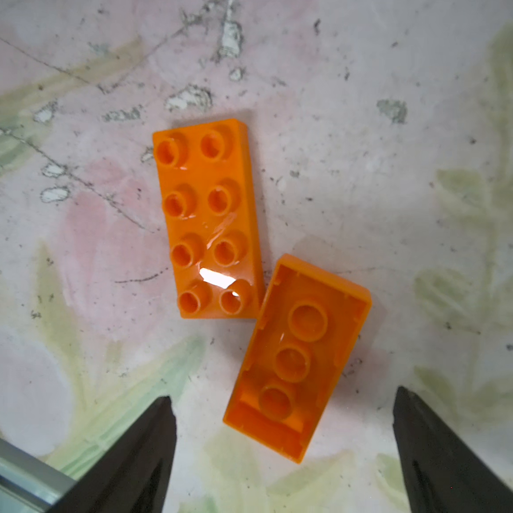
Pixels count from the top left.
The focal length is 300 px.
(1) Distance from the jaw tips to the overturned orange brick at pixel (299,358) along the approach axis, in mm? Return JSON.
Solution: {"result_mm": 13}
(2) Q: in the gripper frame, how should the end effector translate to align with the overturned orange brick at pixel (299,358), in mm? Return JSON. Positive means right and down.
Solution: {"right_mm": 5, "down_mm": -7}
